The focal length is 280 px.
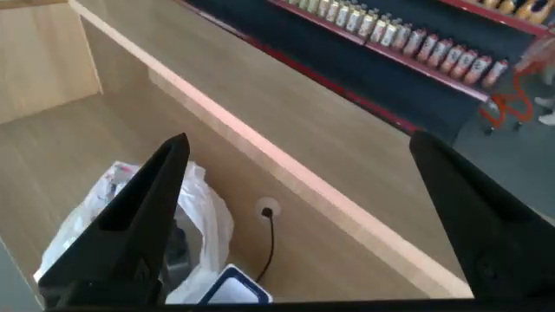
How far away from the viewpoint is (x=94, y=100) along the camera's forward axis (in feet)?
2.541

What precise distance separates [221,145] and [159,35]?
300 mm

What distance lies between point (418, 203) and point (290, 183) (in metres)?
0.333

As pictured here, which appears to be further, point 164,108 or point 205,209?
point 164,108

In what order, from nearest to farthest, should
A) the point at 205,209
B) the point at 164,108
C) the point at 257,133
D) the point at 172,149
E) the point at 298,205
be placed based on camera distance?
1. the point at 172,149
2. the point at 257,133
3. the point at 205,209
4. the point at 298,205
5. the point at 164,108

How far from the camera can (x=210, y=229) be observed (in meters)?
0.498

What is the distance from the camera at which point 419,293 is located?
574mm

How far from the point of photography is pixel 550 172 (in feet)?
7.036

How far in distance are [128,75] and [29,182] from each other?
16.07 inches

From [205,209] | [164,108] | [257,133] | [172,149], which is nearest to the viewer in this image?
[172,149]

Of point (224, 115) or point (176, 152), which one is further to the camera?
point (224, 115)

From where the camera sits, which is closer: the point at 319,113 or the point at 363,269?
the point at 319,113

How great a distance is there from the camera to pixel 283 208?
0.663 meters

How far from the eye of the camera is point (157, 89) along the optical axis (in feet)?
2.832

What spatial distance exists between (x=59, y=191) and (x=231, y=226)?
35.6 cm

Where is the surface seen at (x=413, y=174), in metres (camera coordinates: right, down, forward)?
(0.208, 0.030, 0.424)

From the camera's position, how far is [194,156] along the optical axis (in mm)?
716

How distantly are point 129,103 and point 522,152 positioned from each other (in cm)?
278.4

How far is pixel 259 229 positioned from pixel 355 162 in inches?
11.29

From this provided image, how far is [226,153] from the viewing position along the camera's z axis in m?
0.742

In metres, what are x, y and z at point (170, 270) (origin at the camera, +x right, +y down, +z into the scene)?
(-0.165, 0.182, 0.439)

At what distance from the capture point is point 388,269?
603 millimetres

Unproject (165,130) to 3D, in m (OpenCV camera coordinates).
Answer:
(-0.295, -0.065, 0.753)
